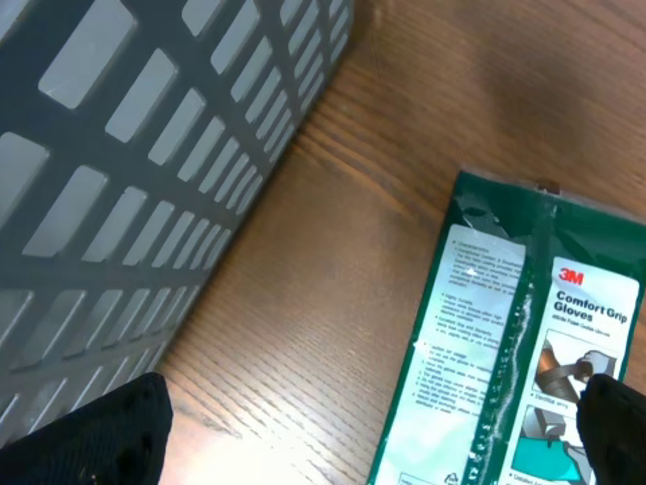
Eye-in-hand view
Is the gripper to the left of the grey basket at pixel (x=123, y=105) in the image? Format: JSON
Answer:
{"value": false}
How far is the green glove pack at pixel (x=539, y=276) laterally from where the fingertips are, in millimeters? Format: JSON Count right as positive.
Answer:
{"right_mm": 106}
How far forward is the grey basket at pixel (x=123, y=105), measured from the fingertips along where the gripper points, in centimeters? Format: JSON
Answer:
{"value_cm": 4.5}
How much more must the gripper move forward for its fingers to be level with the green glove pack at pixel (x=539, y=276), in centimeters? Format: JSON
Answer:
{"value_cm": 17.1}
